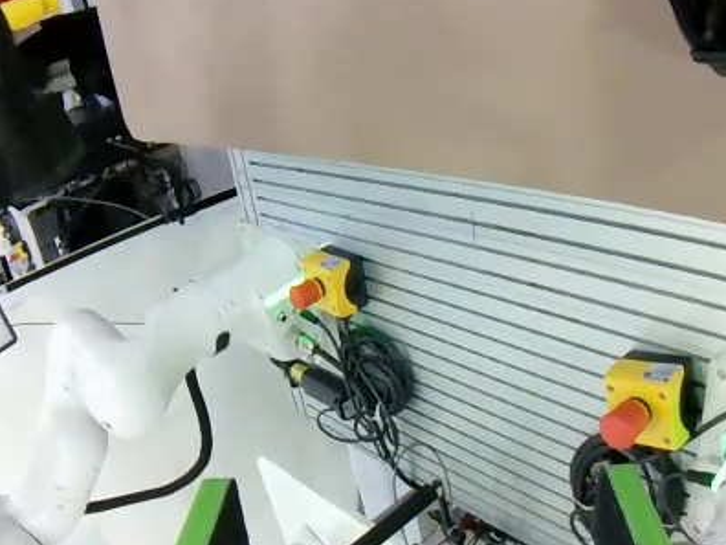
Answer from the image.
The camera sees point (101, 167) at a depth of 129 in.
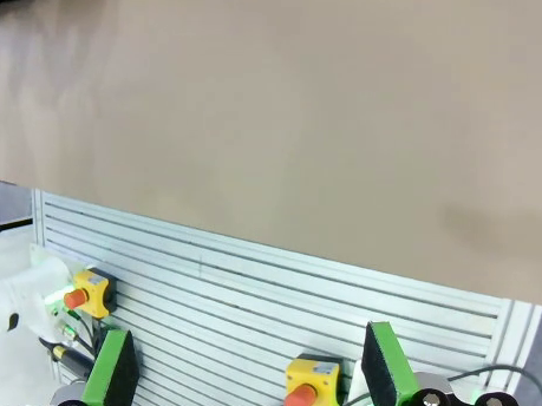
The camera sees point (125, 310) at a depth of 33 in.
